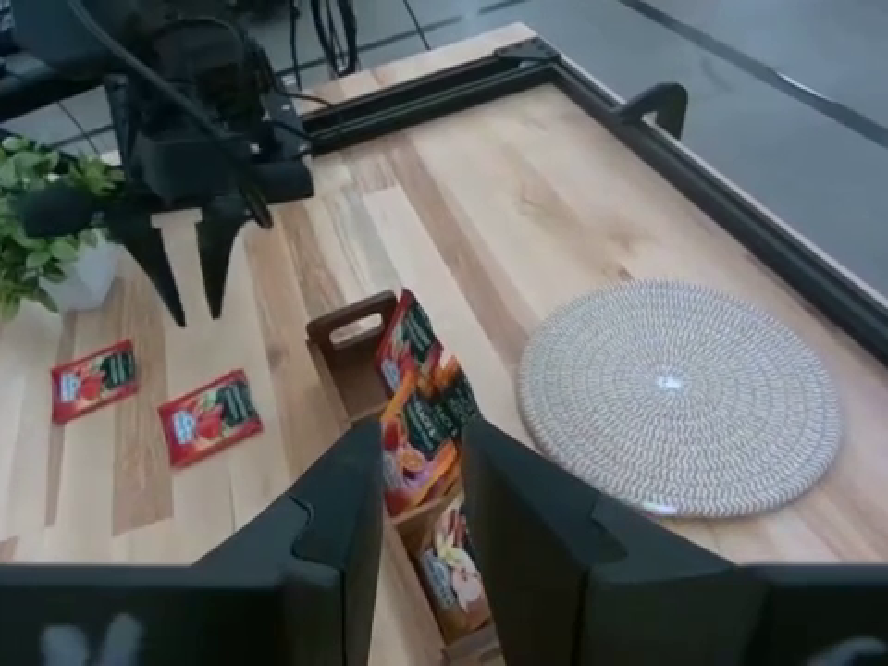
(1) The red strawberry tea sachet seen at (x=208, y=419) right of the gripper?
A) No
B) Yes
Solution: A
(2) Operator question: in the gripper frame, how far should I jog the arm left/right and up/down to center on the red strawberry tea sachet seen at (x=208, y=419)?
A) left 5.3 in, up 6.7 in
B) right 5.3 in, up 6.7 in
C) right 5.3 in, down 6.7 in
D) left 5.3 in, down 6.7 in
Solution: D
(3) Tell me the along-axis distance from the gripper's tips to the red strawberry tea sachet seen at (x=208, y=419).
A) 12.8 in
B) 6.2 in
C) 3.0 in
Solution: A
